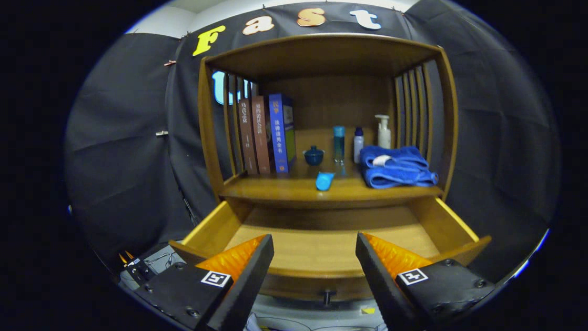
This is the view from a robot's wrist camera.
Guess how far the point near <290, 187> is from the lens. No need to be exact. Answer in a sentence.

It's 41 centimeters away.

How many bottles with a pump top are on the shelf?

Just one

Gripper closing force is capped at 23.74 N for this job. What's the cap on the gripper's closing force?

23.74 N

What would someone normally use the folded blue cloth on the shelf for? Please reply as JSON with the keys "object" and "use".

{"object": "blue towel", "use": "drying or wiping things"}

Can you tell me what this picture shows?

A two-fingered gripper faces a wooden cabinet with an open drawer, and its shelf holds books, bottles, a small dark blue pot and a blue towel, with dark cloth hanging behind.

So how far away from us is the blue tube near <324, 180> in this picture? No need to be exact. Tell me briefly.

38 centimeters, roughly.

